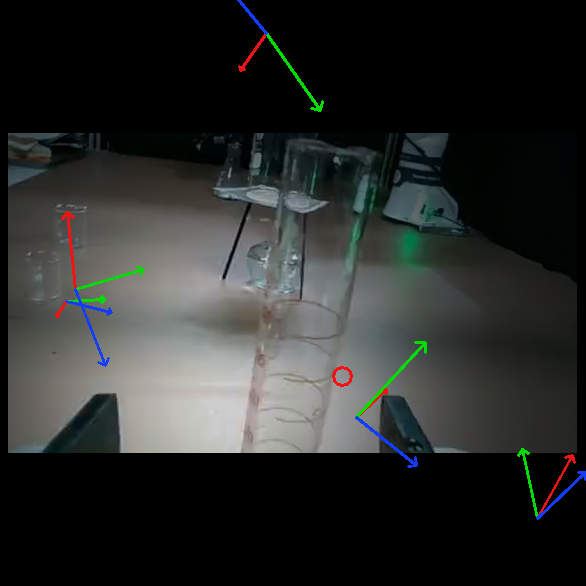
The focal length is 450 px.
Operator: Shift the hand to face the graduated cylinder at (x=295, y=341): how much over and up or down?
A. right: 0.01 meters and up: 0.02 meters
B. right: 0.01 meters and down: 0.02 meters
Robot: A.
